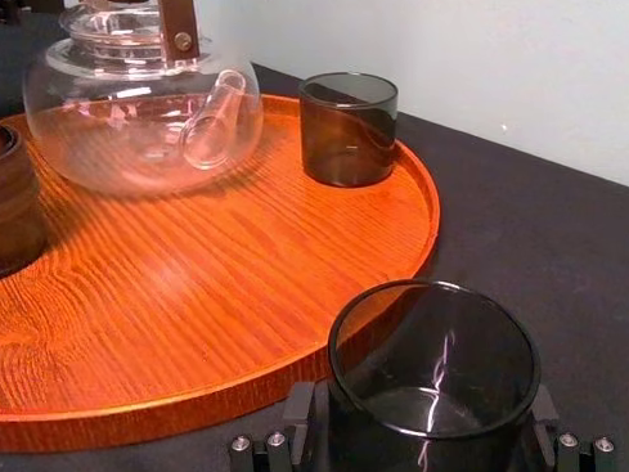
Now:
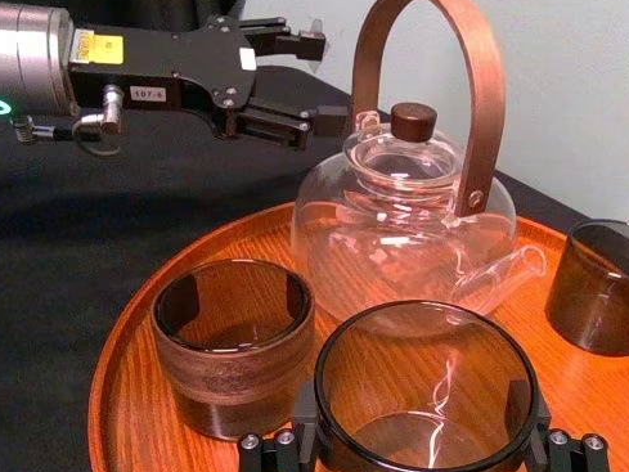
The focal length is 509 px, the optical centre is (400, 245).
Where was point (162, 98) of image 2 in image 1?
out of view
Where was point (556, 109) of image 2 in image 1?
[321, 1]
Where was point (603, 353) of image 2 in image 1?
[352, 185]
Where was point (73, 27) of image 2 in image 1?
out of view
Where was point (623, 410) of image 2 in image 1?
[358, 220]
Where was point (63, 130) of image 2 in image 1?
out of view
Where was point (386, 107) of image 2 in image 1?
hidden
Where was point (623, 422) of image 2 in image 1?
[356, 227]
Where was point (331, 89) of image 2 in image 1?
hidden
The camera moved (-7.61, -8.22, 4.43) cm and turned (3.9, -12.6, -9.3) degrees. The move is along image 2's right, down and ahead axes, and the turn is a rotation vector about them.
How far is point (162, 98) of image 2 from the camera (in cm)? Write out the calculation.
Match in image 1: out of view, so can't triangulate
Estimated depth ≈ 29.2 cm
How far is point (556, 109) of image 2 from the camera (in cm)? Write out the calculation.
Match in image 1: (321, 1)
Lens distortion: small
Without the rotation = (321, 1) rotated by (-3.9, 12.6, 9.3) degrees = (470, 42)
Parallax in x = 470 - 556 = -86 px
Pixels from centre = 470 - 400 = 70 px
Depth = (focal length · move right - pixels from centre · move ahead) / parallax = (509 · (-7.61) - 70 · 4.43) / (-86) = (-3873.49 - 310.1) / (-86) = -4183.59 / (-86) = 48.6 cm
